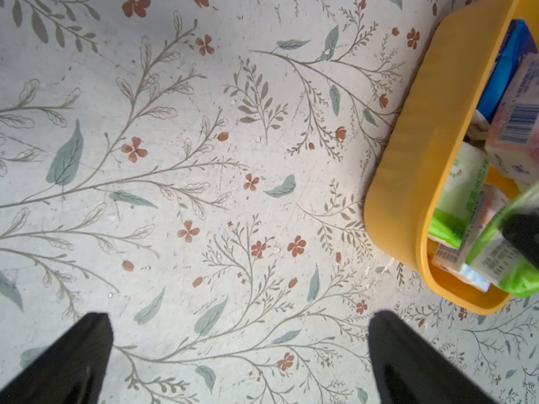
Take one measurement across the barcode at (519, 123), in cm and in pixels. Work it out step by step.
Actual size ~ 2.9 cm
Edge pixels: (511, 142), (528, 103)
Apparent size = sqrt((528 - 511)**2 + (142 - 103)**2) = 43 px
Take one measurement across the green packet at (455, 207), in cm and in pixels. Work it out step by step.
Actual size ~ 7.1 cm
Edge pixels: (441, 243), (479, 149)
Apparent size = sqrt((479 - 441)**2 + (243 - 149)**2) = 101 px
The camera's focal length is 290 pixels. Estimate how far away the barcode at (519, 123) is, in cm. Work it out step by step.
Depth = focal length * actual size / apparent size = 290 * 2.9 / 43 = 19.6 cm
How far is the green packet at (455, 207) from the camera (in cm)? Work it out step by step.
Depth = focal length * actual size / apparent size = 290 * 7.1 / 101 = 20.4 cm
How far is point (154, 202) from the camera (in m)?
0.18
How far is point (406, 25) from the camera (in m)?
0.25
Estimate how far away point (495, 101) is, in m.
0.22
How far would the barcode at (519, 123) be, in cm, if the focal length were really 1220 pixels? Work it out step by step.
Depth = focal length * actual size / apparent size = 1220 * 2.9 / 43 = 82.3 cm
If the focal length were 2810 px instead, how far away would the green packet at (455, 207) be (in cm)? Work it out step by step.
Depth = focal length * actual size / apparent size = 2810 * 7.1 / 101 = 197.5 cm
